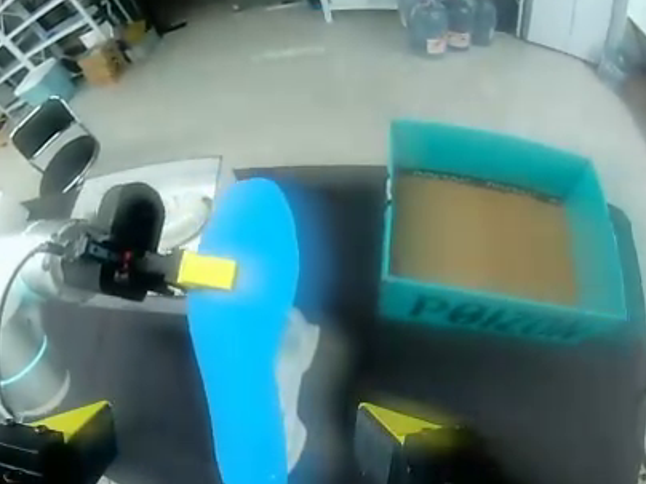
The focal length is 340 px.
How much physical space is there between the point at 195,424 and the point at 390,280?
40.0cm

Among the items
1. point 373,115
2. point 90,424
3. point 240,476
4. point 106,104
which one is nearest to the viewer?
point 90,424

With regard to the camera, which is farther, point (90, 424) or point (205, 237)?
point (205, 237)

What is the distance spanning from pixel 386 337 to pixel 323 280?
14.5 cm

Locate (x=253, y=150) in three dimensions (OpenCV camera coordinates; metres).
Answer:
(-0.354, -0.494, 1.745)

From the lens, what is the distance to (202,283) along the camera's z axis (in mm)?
229

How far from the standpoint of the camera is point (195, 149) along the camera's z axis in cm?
182.1

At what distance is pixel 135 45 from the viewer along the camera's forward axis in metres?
2.44

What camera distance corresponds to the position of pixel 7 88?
8.567 feet

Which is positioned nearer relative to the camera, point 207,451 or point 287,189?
point 207,451

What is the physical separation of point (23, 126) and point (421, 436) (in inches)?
69.98

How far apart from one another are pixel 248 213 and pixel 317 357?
340 millimetres

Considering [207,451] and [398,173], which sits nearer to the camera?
[207,451]

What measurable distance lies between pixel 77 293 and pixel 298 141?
62.23 inches

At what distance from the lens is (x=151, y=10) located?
273.5cm

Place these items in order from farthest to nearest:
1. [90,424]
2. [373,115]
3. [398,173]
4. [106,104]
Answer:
1. [106,104]
2. [373,115]
3. [398,173]
4. [90,424]

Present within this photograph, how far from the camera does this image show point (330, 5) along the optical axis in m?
2.20

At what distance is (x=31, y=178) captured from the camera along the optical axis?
2009 mm

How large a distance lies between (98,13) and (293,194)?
3.13m

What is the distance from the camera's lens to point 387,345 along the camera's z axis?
20.41 inches

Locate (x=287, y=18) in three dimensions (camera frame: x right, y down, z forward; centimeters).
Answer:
(-17.5, -193.7, 245.3)

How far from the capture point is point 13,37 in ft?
6.47

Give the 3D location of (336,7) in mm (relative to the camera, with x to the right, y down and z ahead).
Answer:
(234, -1846, 2207)
